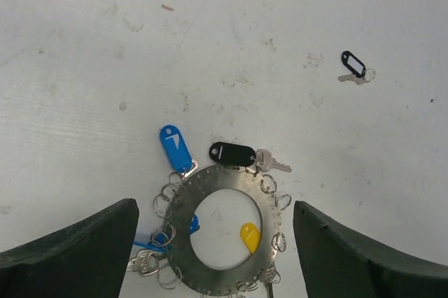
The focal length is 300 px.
If the robot grabbed the blue key at x=170, y=134 when it meant to grab the silver key at x=267, y=163, did it err to the right or left?
A. left
B. right
A.
Which direction, left or right, in the camera's frame, would you tell someone to slide the gripper so it sits level with the silver key at x=267, y=163 side to side?
A. right
B. left
A.
